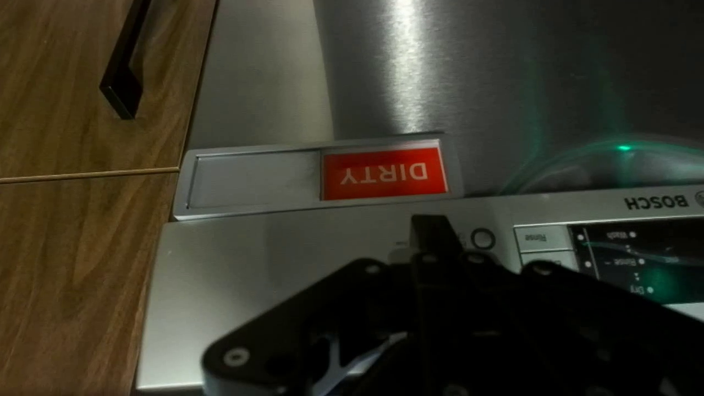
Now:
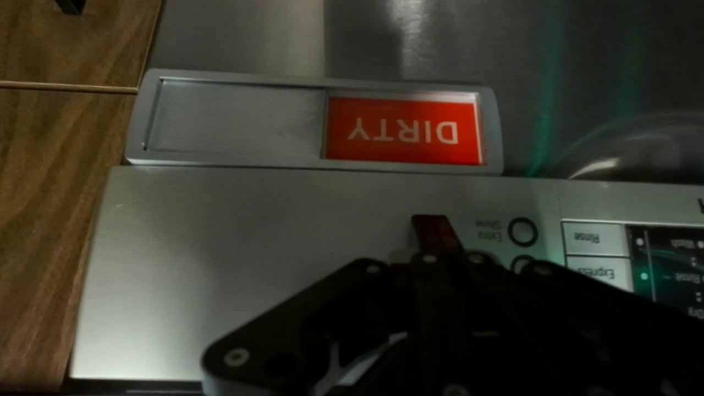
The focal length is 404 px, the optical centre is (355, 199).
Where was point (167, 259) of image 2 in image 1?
[208, 287]
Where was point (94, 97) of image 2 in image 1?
[146, 177]
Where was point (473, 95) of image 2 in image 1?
[436, 141]
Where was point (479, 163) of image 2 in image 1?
[446, 191]
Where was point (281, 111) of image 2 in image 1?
[288, 170]
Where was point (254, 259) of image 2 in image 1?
[274, 280]
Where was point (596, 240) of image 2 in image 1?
[543, 238]
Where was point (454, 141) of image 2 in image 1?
[424, 176]
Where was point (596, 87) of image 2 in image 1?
[536, 124]
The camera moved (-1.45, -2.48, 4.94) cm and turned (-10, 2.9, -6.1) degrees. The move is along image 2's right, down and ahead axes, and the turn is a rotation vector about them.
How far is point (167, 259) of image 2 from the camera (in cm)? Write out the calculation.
Match in image 1: (208, 287)
Lens distortion: small
Corrected for the turn = (208, 287) rotated by (10, -2.9, 6.1) degrees = (183, 199)
Disparity in y = 199 − 259 = -60 px
Pixels from centre = 199 − 199 = 0 px
Depth = (focal length × move down − pixels from centre × move ahead) / disparity = (404 × (-2.48) − 0 × 4.94) / (-60) = (-1001.92 − 0) / (-60) = -1001.92 / (-60) = 16.7 cm
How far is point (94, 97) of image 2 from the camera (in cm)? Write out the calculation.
Match in image 1: (146, 177)
Lens distortion: small
Corrected for the turn = (146, 177) rotated by (10, -2.9, 6.1) degrees = (120, 78)
Disparity in x = 120 − 94 = 26 px
Pixels from centre = 120 − 355 = -235 px
Depth = (focal length × move right − pixels from centre × move ahead) / disparity = (404 × (-1.45) − (-235) × 4.94) / 26 = (-585.8 − (-1160.9)) / 26 = 575.1 / 26 = 22.1 cm
